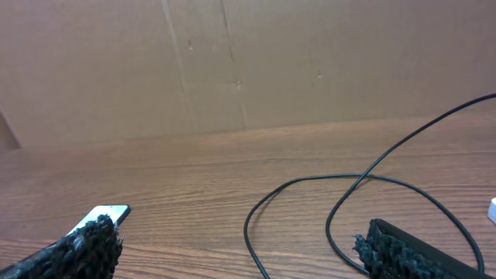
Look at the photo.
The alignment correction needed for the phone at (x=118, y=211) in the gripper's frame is 21.6 cm to the left and 21.6 cm down.
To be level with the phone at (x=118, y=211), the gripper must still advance 25.8 cm.
